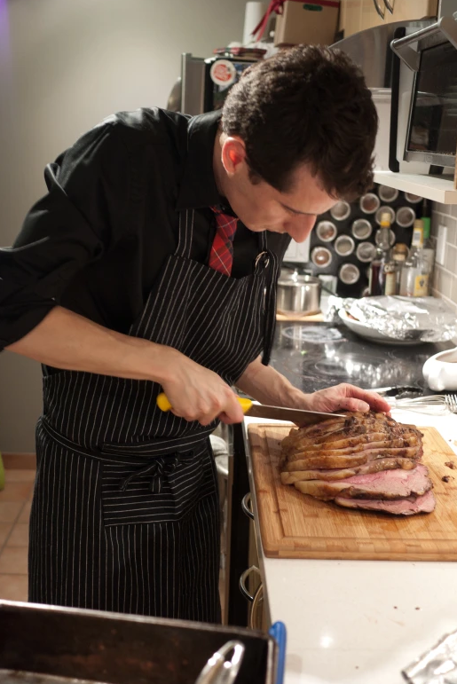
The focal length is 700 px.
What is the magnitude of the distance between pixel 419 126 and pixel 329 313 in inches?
39.7

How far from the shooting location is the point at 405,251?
117 inches

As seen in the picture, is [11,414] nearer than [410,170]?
No

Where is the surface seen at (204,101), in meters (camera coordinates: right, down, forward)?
(-0.10, -0.98, 2.86)

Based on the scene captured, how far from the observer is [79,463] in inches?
55.8

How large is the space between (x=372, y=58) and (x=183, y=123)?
1.09 meters

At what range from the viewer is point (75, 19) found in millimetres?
3440

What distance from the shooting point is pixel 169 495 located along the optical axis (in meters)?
1.47

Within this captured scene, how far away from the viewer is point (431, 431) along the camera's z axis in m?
1.65

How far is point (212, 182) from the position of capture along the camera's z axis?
1279 mm

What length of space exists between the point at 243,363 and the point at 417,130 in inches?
34.7

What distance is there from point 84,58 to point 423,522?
3.02m

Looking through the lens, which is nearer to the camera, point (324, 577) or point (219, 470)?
point (324, 577)

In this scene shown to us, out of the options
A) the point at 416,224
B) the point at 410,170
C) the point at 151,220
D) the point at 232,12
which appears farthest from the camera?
the point at 232,12

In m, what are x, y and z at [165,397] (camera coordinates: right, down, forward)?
(-0.12, 0.10, 1.29)

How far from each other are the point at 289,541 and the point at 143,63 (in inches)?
116

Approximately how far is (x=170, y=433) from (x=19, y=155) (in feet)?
8.54

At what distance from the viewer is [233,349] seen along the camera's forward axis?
149 centimetres

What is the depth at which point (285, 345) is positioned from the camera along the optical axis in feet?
7.93

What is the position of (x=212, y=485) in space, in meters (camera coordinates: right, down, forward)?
(-0.04, 0.33, 1.61)

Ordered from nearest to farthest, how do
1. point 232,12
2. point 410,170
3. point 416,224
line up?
point 410,170 < point 416,224 < point 232,12

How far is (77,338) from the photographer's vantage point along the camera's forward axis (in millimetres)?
1214

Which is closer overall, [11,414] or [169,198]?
[169,198]
